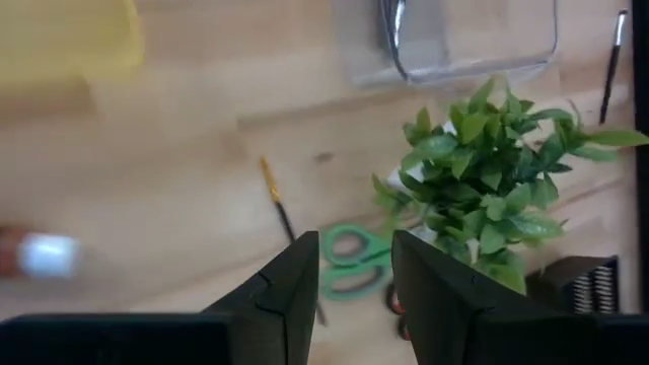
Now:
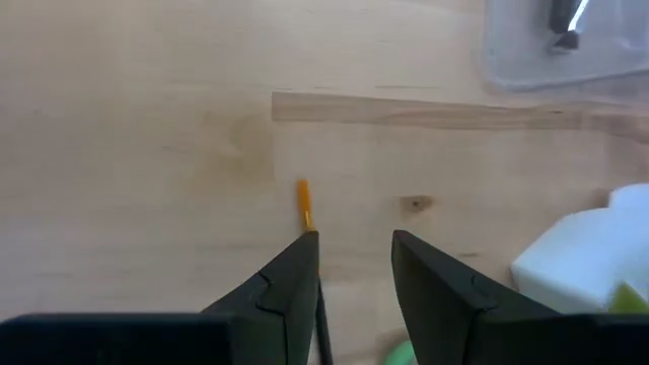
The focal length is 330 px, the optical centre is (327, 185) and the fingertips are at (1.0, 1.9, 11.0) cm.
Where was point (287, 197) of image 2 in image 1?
[253, 166]
